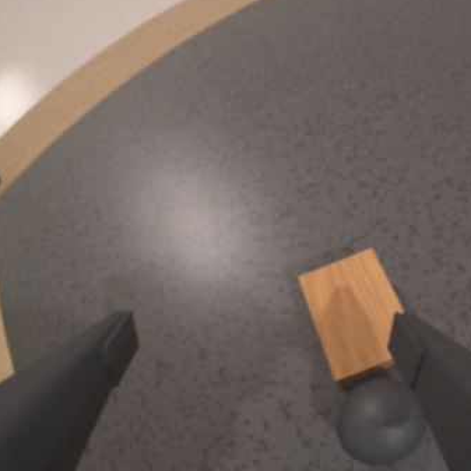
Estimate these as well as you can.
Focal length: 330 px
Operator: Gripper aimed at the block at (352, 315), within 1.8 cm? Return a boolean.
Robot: false
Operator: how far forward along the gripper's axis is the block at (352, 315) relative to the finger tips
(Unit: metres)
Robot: around 0.036 m
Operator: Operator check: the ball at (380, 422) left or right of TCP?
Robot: right
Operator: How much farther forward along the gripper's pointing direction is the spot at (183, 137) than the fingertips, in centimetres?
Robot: around 21.9 cm
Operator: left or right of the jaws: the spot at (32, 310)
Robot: left
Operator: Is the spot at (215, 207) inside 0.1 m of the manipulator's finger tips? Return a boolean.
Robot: false
